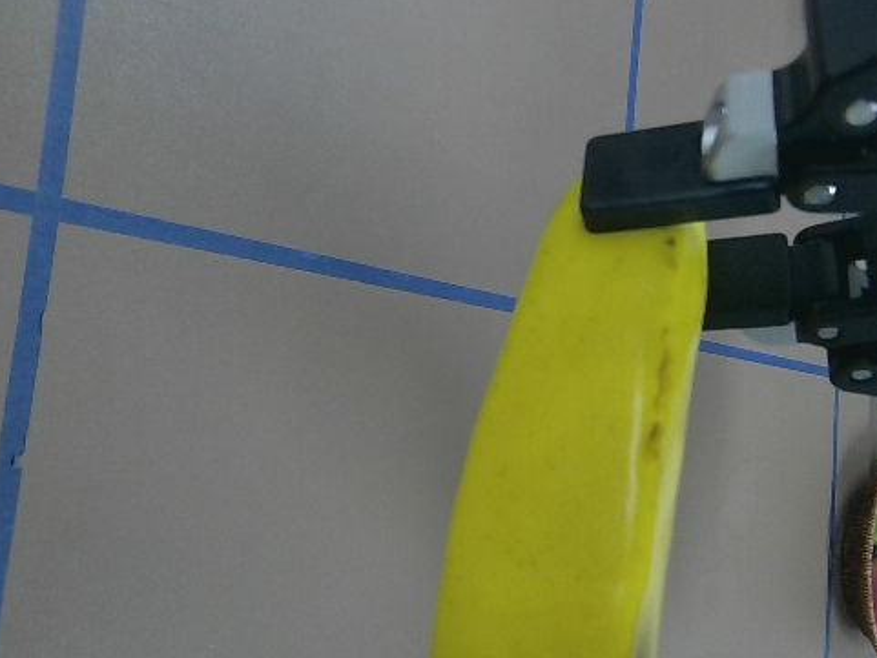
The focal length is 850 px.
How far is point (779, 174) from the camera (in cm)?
15.4
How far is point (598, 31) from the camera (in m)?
0.607
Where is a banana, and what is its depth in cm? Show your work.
Location: (558, 547)
Endpoints: (467, 462), (676, 492)
Size in the image = sqrt((676 - 467)**2 + (492 - 462)**2) = 211 px
True size ~ 4.0 cm
Depth = focal length * true size / size in the image = 850 * 4.0 / 211 = 16.1 cm
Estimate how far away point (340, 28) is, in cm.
44.9
